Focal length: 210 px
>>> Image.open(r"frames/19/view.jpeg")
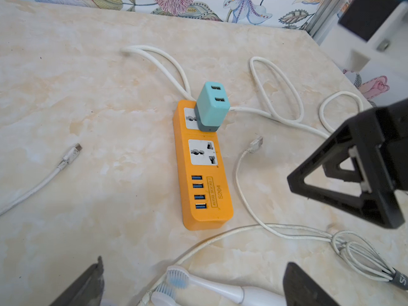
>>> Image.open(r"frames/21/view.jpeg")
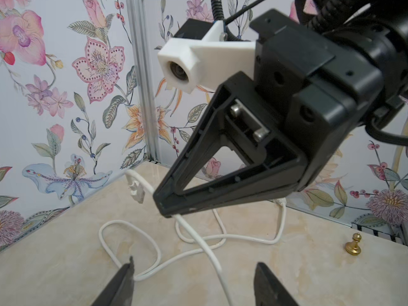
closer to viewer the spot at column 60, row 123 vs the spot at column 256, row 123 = the spot at column 256, row 123
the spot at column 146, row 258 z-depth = 41.2 cm
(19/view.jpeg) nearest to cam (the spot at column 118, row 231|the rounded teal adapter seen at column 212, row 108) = the spot at column 118, row 231
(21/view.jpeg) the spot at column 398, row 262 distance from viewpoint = 40.7 cm
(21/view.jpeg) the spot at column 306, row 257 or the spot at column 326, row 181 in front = the spot at column 306, row 257
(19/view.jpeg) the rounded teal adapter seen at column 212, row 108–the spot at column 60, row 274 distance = 21.0 cm
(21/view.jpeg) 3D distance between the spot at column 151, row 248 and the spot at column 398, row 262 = 46.7 cm
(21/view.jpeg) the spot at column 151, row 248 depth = 43.1 cm
